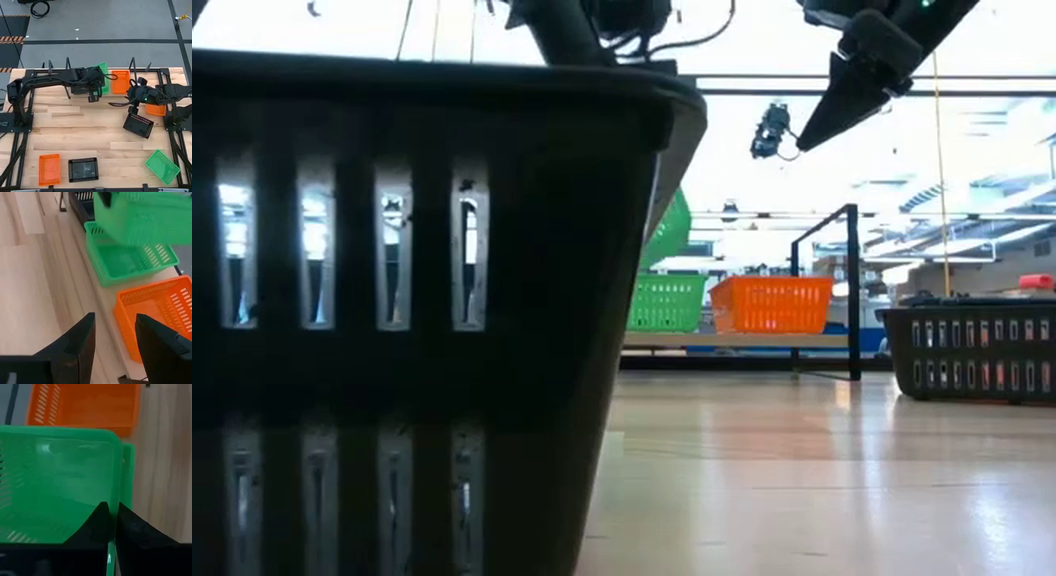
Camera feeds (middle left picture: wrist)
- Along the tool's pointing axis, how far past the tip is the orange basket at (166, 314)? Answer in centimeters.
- 19.7 cm
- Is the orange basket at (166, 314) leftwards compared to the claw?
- no
